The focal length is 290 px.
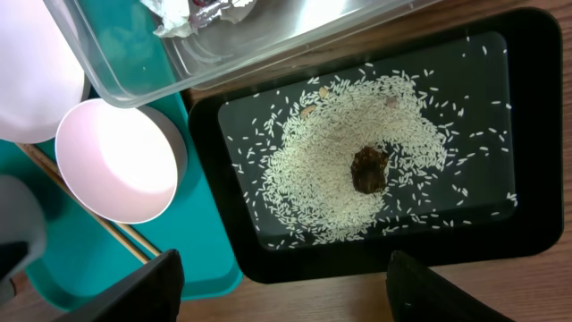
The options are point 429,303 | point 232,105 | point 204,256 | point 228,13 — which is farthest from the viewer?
point 204,256

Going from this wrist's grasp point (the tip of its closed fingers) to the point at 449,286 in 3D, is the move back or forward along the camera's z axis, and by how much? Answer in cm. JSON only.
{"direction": "back", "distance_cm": 2.7}

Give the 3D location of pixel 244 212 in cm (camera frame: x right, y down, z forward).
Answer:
(-4.1, 5.6, 30.7)

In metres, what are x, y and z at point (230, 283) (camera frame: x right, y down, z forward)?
(-0.061, 0.141, 0.331)

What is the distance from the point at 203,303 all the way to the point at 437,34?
0.386m

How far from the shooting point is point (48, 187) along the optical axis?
34.4 cm

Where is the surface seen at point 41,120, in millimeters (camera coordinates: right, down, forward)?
(-256, -42, 304)

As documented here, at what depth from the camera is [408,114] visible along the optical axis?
0.818ft

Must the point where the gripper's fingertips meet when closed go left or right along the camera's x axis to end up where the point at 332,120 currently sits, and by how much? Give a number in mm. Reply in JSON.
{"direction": "right", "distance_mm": 45}

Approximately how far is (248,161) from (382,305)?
22.0 centimetres

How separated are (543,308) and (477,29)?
28.3cm

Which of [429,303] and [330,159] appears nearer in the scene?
[429,303]

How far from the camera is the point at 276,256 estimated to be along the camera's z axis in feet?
1.036

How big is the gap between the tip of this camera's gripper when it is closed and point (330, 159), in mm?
185

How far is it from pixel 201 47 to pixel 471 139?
0.250 m

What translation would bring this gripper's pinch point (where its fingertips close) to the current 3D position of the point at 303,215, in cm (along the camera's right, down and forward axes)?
(2.1, 2.2, 20.4)

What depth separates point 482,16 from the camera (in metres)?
0.220

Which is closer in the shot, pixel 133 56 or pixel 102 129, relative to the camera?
pixel 133 56

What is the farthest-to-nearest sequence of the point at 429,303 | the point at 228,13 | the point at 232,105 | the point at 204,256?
the point at 204,256 > the point at 232,105 > the point at 228,13 > the point at 429,303

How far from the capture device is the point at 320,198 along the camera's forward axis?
288 mm

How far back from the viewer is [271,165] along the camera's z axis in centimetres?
28.7

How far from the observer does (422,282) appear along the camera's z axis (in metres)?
0.072

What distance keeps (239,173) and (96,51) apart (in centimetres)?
16.1

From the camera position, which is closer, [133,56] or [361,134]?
[133,56]

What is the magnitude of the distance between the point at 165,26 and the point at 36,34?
5.98 inches

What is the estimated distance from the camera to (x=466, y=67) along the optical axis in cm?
23.2

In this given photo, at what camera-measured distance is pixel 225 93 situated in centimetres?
26.3
